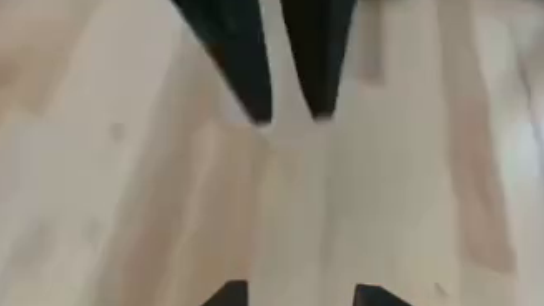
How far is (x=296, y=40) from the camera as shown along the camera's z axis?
22.6cm

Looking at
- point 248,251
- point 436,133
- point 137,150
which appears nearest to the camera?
point 248,251

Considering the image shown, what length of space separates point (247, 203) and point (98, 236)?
0.094m

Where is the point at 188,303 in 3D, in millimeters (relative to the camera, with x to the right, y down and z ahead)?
(-47, 84, 292)

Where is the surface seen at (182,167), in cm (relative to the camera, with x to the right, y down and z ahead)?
(-5.9, 1.0, 35.3)

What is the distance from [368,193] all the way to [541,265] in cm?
12.7

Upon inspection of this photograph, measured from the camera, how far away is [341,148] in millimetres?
393

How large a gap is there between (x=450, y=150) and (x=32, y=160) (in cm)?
29.7

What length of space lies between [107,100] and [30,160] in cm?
7.0

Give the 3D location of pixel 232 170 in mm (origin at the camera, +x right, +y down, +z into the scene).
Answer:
(-27, 12, 360)

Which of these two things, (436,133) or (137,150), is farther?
(436,133)

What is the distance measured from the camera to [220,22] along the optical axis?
19.4cm

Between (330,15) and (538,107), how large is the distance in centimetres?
33.5

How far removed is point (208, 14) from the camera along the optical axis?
0.200 meters

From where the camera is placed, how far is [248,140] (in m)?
0.380

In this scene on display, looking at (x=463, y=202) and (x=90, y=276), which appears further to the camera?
(x=463, y=202)

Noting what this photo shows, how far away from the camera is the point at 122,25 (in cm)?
42.9

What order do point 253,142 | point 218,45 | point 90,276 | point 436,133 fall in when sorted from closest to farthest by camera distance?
point 218,45 → point 90,276 → point 253,142 → point 436,133

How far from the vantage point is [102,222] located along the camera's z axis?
315 mm

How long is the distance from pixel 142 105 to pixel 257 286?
15.6cm

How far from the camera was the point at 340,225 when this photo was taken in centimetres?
35.0

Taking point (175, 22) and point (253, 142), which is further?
point (175, 22)

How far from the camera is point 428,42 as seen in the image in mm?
502
